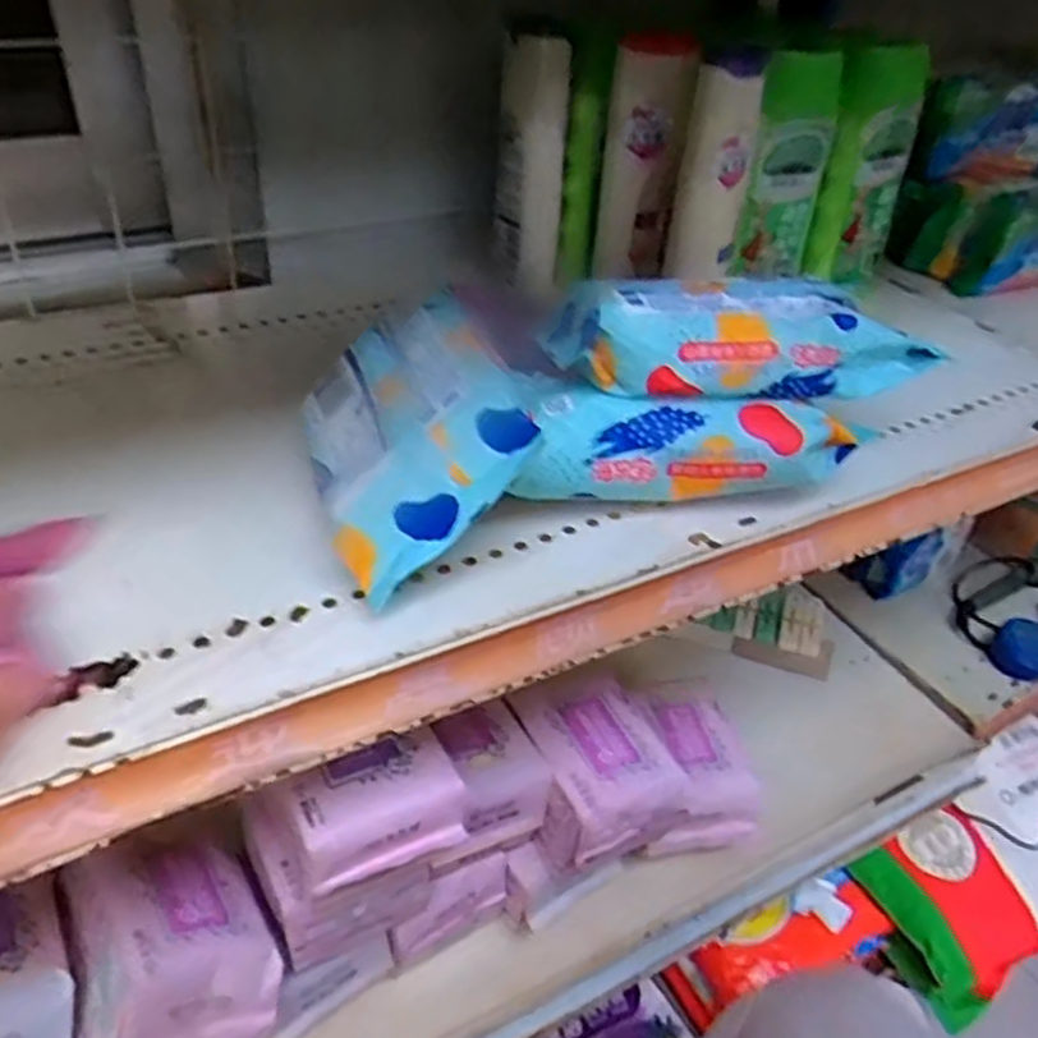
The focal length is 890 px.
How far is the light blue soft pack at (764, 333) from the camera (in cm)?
41.2
